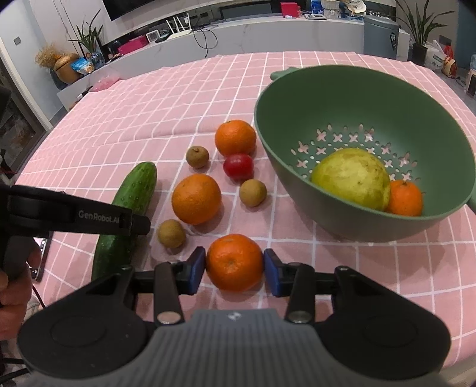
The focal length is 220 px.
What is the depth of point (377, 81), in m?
0.18
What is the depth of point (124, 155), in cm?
30.9
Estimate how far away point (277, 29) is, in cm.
119.1
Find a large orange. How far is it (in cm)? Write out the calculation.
Position in the image: (233, 257)
Endpoints: (234, 234), (234, 291)
Span in pixels = 291 - 234 = 57 px
True span: about 3.7 cm
Distance = focal length * true span / span in pixels = 220 * 3.7 / 57 = 14.3 cm
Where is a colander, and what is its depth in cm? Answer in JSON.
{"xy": [319, 110], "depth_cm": 22.5}
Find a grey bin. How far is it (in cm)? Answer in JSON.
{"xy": [384, 40], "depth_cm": 87.1}
